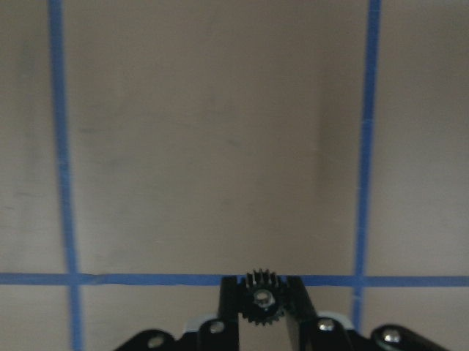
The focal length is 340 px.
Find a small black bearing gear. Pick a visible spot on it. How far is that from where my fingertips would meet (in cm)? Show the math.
Where the fingertips would meet: pixel (261, 298), depth ~ 16.0 cm
Small black bearing gear: pixel (262, 289), depth ~ 14.1 cm
Forward = object depth - fingertip depth = 14.1 - 16.0 = -1.9 cm
Right of the fingertips ~ -0.1 cm
Down from the fingertips ~ -1.0 cm
Total distance = sqrt(forward**2 + right**2 + down**2) = sqrt((-1.9)**2 + (-0.1)**2 + (-1.0)**2) = 2.1 cm
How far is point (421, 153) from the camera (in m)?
0.28
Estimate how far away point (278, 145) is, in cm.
27.0
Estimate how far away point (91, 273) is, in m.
0.28
